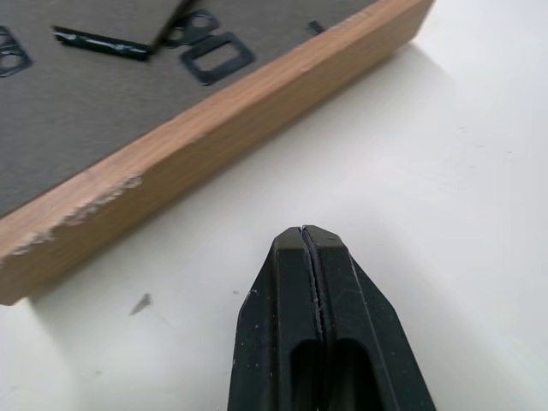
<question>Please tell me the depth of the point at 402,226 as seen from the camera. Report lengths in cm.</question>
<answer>About 11.3 centimeters.</answer>
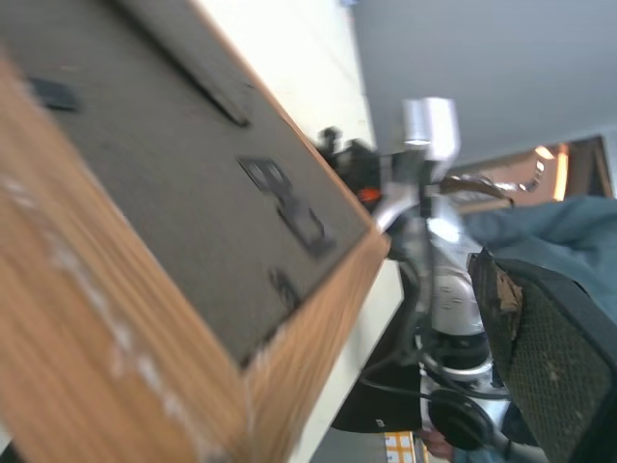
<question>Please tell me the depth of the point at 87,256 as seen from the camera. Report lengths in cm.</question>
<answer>About 8.2 centimeters.</answer>
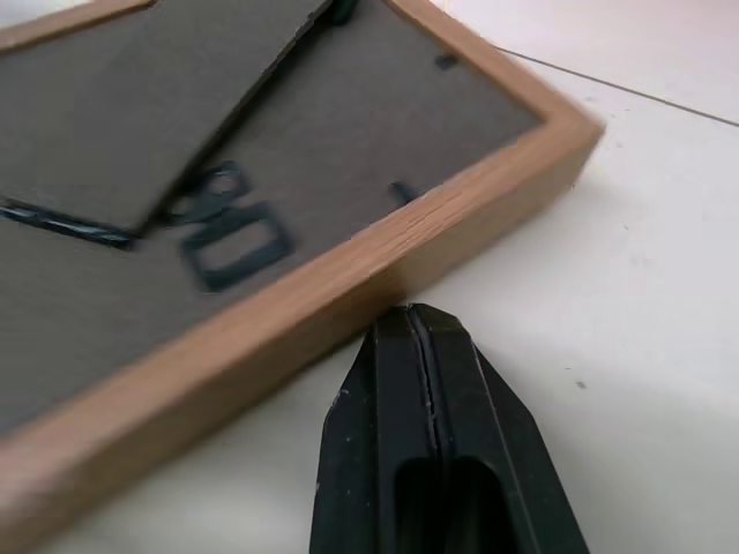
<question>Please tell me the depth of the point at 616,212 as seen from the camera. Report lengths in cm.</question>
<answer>About 11.3 centimeters.</answer>
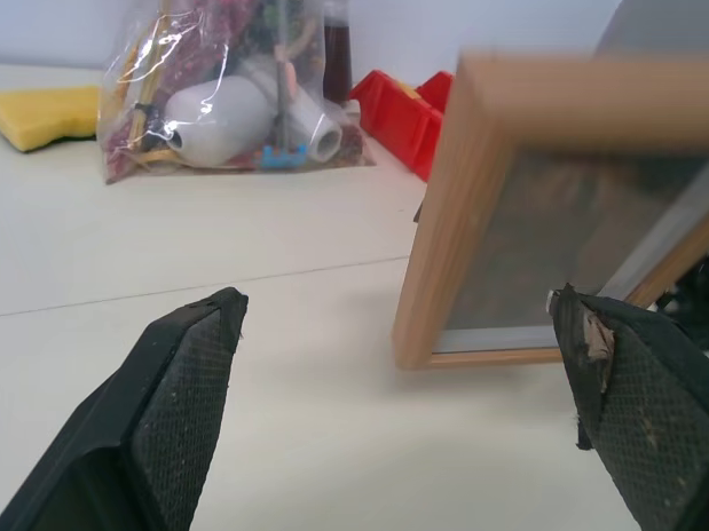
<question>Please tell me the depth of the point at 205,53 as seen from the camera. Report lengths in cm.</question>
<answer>About 39.8 centimeters.</answer>
